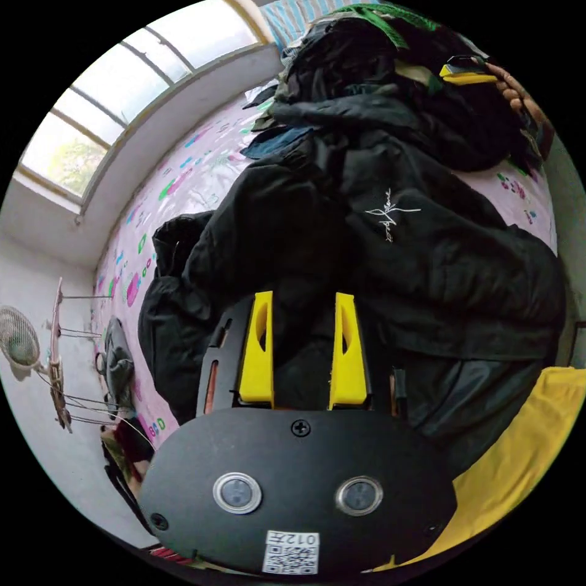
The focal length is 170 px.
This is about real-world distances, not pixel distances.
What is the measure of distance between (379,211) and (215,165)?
697 mm

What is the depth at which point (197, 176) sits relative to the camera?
0.599 metres

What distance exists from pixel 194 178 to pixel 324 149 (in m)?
0.640

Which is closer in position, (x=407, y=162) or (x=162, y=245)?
(x=407, y=162)

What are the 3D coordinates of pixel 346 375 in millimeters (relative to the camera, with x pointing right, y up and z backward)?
(23, -36, -68)

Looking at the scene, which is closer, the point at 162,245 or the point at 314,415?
the point at 314,415

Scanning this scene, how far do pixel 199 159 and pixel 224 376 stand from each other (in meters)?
1.063

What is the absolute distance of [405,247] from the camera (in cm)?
19.7

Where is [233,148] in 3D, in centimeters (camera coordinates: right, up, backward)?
(-25.3, 61.2, -56.0)

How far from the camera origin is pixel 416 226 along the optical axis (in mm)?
198

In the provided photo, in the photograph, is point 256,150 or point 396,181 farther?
point 256,150

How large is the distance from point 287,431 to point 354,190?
1.012 ft

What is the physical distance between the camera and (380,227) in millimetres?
216

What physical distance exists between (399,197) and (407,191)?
2.2 cm

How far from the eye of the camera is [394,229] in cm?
20.8

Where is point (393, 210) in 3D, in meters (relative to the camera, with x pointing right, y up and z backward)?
(0.146, 0.122, -0.213)

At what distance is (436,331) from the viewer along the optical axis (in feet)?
0.522

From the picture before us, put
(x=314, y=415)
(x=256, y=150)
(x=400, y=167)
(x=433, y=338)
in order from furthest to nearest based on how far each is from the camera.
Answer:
(x=256, y=150) > (x=400, y=167) > (x=433, y=338) > (x=314, y=415)

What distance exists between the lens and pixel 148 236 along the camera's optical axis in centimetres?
63.5

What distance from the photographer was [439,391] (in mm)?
140

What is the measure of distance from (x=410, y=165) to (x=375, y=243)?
0.181m

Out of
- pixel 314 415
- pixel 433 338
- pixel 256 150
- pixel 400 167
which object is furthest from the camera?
pixel 256 150

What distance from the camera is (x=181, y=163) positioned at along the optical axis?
30.53 inches
